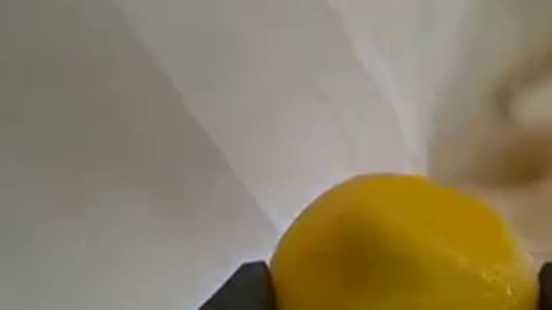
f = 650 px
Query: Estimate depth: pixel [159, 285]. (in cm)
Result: It's 17.9 cm away.
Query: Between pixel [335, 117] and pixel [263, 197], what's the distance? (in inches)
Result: roughly 1.2 in
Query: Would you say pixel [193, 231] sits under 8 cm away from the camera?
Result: no
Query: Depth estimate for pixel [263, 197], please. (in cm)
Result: Looks like 18.4 cm.
